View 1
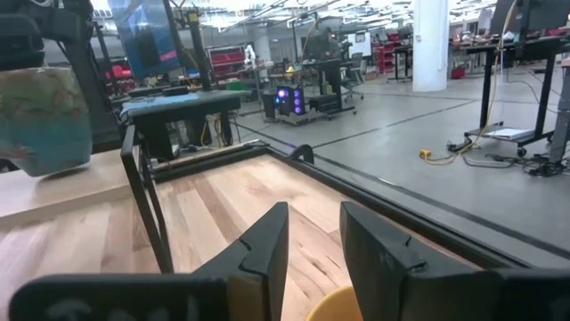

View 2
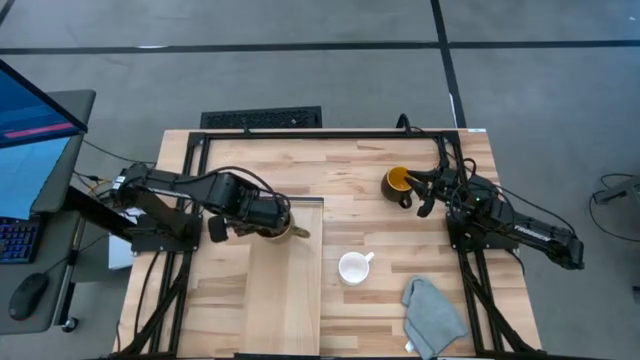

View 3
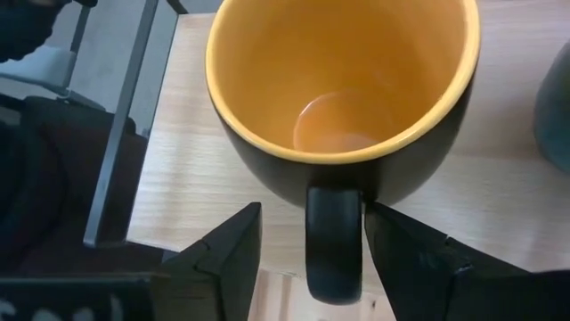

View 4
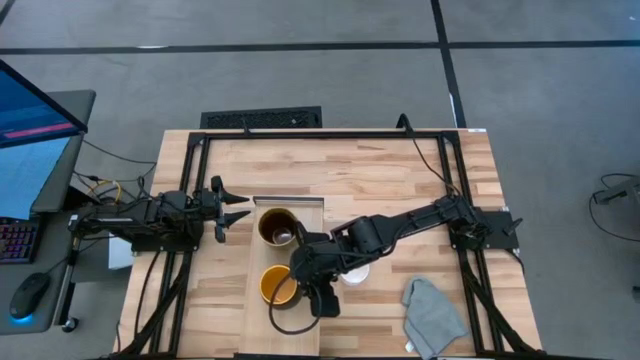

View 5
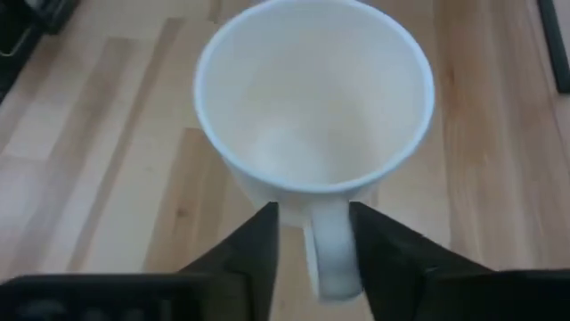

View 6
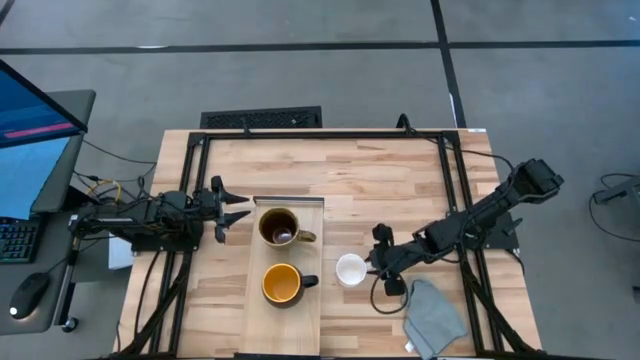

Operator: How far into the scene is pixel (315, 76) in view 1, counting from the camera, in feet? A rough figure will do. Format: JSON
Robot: {"answer_ft": 15}
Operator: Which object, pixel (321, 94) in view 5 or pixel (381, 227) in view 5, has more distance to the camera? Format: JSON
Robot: {"answer": "pixel (321, 94) in view 5"}
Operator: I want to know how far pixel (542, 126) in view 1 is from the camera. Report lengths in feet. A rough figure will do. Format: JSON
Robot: {"answer_ft": 7}
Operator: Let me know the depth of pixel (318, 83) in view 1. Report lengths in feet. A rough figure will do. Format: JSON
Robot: {"answer_ft": 15}
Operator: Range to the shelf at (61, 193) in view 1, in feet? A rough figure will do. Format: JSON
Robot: {"answer_ft": 1}
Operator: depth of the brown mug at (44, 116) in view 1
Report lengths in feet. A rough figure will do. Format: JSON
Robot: {"answer_ft": 1}
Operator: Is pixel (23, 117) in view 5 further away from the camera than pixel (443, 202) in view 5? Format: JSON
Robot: {"answer": true}
